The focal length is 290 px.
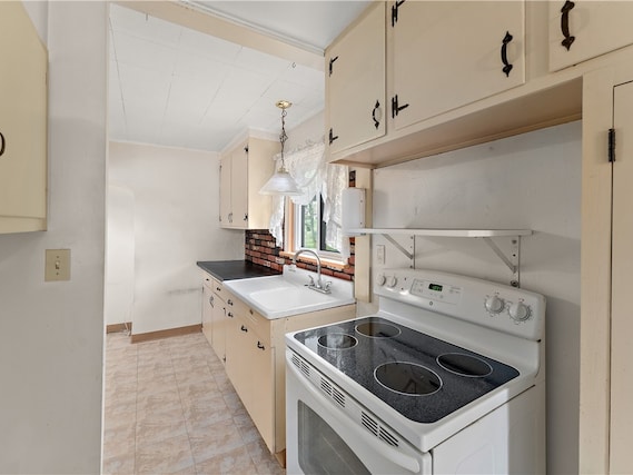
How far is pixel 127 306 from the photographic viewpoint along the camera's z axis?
3787 millimetres

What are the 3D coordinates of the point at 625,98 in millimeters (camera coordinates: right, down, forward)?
(668, -300, 639)

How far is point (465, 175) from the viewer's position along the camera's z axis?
52.7 inches

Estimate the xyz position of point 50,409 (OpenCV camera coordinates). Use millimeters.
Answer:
(-1039, 674, 1135)

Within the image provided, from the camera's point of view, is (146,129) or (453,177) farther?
(146,129)

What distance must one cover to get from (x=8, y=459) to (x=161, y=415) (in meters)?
1.20

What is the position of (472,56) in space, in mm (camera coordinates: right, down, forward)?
(485, -565, 916)

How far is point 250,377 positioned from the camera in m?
1.95

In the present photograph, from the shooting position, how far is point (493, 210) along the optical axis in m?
1.24

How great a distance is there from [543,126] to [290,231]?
215cm

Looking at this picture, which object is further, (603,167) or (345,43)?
(345,43)

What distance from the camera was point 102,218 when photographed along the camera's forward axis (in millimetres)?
1216

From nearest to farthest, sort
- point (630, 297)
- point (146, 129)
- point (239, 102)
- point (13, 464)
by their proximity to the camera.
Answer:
point (630, 297) → point (13, 464) → point (239, 102) → point (146, 129)

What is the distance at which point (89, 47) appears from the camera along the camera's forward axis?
1176 millimetres

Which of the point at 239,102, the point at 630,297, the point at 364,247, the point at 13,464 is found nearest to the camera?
the point at 630,297

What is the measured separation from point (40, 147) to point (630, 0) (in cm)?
169

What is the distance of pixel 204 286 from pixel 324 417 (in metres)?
2.76

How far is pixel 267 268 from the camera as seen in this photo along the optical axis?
3.34 metres

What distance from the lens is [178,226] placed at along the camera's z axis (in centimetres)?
368

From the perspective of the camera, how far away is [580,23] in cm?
70

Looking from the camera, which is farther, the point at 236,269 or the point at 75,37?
the point at 236,269

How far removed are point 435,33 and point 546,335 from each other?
115cm

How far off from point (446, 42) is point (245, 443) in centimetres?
238
